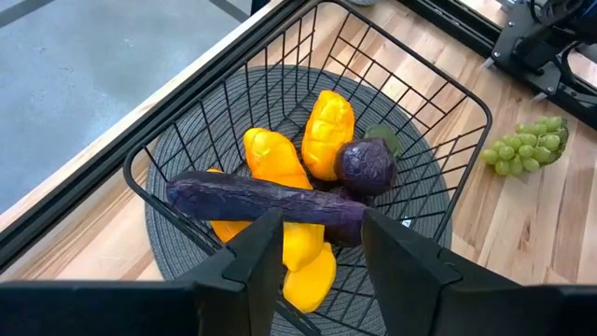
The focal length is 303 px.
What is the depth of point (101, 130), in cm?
118.3
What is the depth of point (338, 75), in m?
0.44
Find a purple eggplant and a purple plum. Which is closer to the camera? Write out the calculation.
Purple eggplant: pixel (270, 198), depth ≈ 24.5 cm
Purple plum: pixel (366, 163), depth ≈ 28.9 cm
Compare the depths: 24.5 < 28.9
Closer to the camera: purple eggplant
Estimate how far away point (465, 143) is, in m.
0.45
